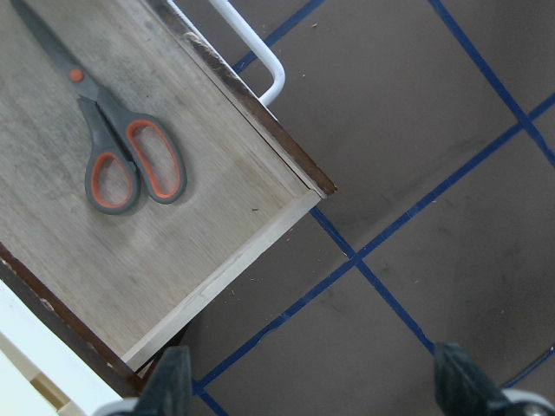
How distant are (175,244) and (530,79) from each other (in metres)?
0.406

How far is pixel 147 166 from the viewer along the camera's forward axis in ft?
1.022

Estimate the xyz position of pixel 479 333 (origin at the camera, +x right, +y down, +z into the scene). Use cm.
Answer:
(23.3, 14.3, 46.5)

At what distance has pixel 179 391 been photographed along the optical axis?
130 millimetres

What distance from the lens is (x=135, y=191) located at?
0.310 meters

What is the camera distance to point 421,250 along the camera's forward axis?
17.81 inches

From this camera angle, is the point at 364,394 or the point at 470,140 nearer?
the point at 470,140

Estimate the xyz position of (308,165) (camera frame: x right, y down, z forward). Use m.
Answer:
(0.019, -0.028, 0.263)

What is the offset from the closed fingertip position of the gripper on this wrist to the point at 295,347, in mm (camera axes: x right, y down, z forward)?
(7, 101, 303)

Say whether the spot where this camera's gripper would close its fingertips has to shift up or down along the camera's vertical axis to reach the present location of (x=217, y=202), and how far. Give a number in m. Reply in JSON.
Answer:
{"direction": "up", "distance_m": 0.063}

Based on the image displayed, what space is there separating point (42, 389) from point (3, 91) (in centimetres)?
22.3

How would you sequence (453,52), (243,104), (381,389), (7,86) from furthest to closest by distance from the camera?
1. (381,389)
2. (453,52)
3. (7,86)
4. (243,104)

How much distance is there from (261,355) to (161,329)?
0.698 ft

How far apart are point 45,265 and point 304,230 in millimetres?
251

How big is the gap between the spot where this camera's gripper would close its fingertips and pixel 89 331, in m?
0.159

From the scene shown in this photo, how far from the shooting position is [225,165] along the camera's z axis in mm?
321

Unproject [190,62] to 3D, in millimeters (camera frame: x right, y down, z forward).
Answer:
(-69, -115, 316)

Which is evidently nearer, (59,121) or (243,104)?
(243,104)

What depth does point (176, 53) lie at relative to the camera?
31.5 cm

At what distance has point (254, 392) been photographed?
469mm

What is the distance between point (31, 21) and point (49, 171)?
0.115m

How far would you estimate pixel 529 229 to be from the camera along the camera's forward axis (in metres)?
0.451

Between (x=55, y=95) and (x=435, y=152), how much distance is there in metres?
0.368

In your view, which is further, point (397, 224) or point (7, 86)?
point (397, 224)

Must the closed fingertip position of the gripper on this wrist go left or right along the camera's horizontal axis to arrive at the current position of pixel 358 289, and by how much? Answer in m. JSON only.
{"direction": "right", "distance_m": 0.078}

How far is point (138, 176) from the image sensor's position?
0.313m

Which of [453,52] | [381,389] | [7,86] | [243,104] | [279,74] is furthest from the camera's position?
[381,389]
